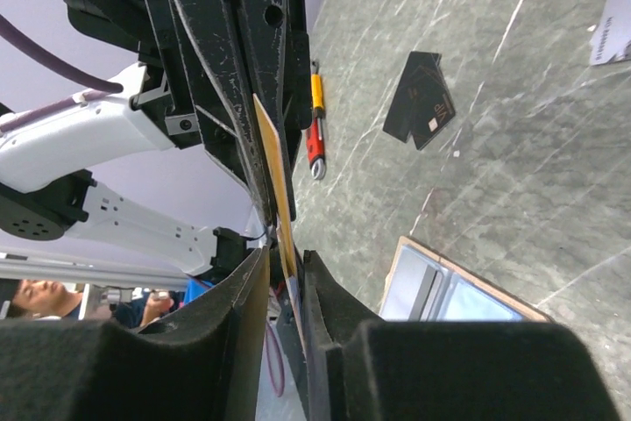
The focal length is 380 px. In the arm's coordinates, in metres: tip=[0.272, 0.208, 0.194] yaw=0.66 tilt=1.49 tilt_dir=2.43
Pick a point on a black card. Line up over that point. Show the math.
Black card: pixel (422, 110)
Spot straight below the gripper: (586, 303)
Error right in the image ≈ -0.084 m
Error up in the image ≈ 0.211 m
Image right, in the arm's axes = (cos(yaw), sin(yaw)) = (cos(0.66), sin(0.66)) = (0.790, 0.613)
Image up, in the arm's axes = (-sin(yaw), cos(yaw)) = (-0.613, 0.790)
Move = error right × image right + error up × image up = -0.084 × (0.790, 0.613) + 0.211 × (-0.613, 0.790) = (-0.196, 0.115) m
Goal = tip + move = (0.272, 0.208) + (-0.196, 0.115) = (0.076, 0.323) m
Distance to move = √((-0.196)² + 0.115²) = 0.227 m
Already lined up (within 0.02 m)? 0.227 ≥ 0.02, so no
